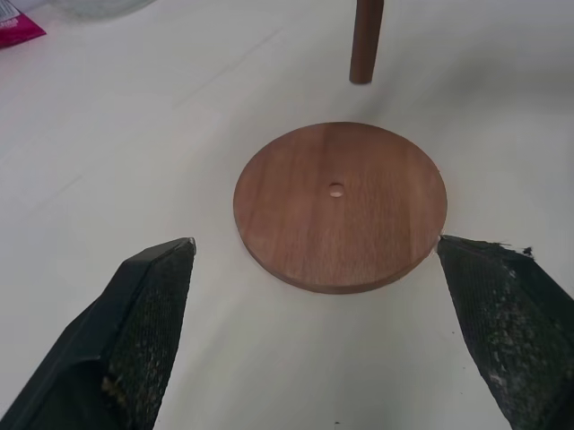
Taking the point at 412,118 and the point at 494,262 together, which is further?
the point at 412,118

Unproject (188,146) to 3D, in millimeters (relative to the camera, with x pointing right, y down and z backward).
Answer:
(-78, -56, -280)

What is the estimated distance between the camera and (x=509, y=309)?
7.0 cm

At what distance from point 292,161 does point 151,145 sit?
0.122m

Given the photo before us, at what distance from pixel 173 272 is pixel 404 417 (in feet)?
0.391

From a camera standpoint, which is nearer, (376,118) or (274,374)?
(274,374)

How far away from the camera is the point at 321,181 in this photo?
237 millimetres

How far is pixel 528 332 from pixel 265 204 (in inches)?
6.95

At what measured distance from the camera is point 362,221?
8.48 inches

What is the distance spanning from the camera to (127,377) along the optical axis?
6.1 centimetres

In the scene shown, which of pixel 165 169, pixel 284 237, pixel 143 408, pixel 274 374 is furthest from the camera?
pixel 165 169

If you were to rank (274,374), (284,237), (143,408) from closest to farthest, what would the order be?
1. (143,408)
2. (274,374)
3. (284,237)

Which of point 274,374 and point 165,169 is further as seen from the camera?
point 165,169

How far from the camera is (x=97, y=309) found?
6.3 centimetres

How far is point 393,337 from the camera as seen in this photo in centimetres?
17.7

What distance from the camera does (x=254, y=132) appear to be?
11.23 inches

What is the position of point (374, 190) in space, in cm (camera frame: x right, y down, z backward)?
(5.7, -1.7, -23.0)

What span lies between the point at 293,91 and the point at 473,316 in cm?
27.2

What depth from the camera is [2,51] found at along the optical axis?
421 millimetres

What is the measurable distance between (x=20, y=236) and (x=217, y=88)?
0.201 metres

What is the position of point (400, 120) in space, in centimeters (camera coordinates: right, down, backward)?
(9.0, -7.6, -27.9)

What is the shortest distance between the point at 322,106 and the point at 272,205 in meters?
0.119

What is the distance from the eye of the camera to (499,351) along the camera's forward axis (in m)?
0.073
